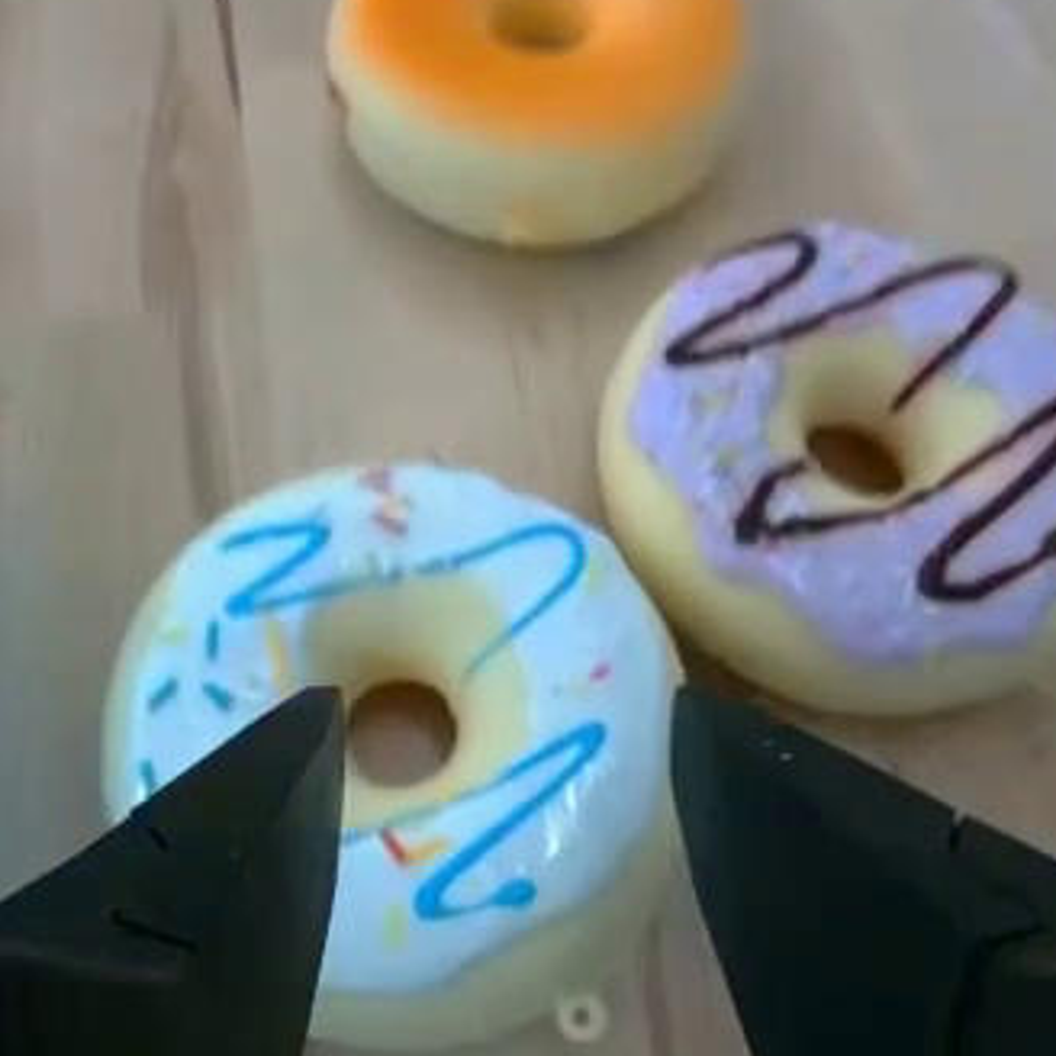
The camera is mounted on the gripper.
the sprinkled doughnut near [893, 375] breadth: 78 millimeters
the white-iced donut near [391, 574]/the orange donut near [532, 66] farther from lens: The orange donut
estimated depth of the sprinkled doughnut near [893, 375]: 163 millimeters
